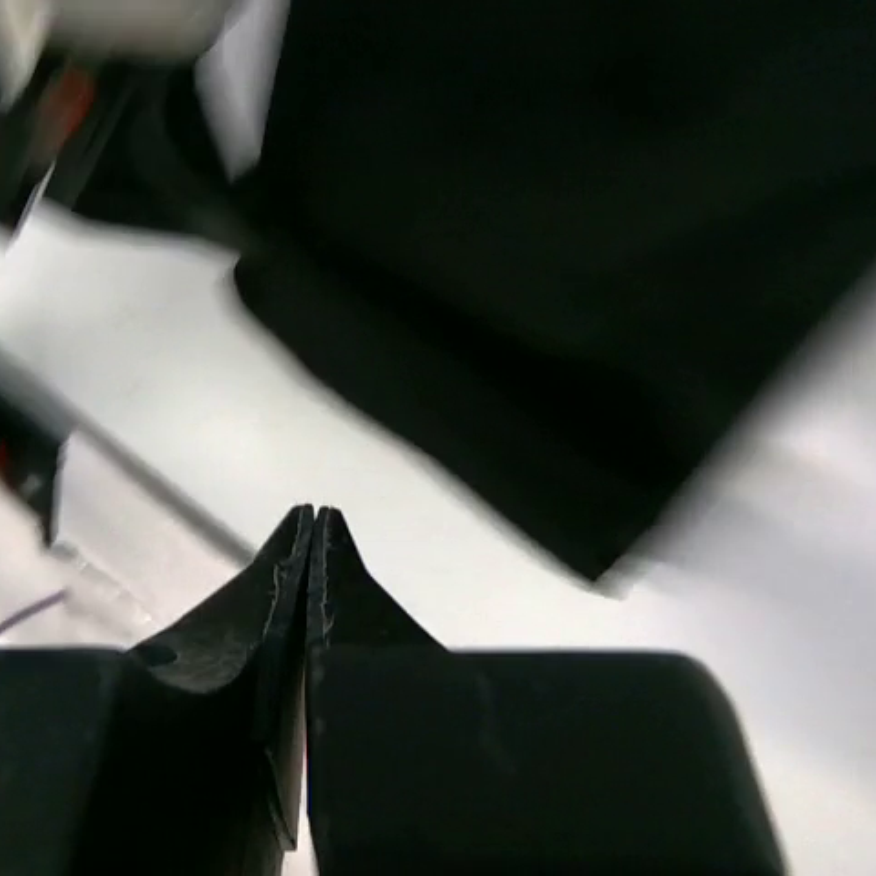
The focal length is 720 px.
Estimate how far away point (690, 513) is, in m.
0.235
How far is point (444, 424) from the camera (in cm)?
27.9
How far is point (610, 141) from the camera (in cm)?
21.3
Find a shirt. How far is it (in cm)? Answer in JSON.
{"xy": [601, 239], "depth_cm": 22.3}
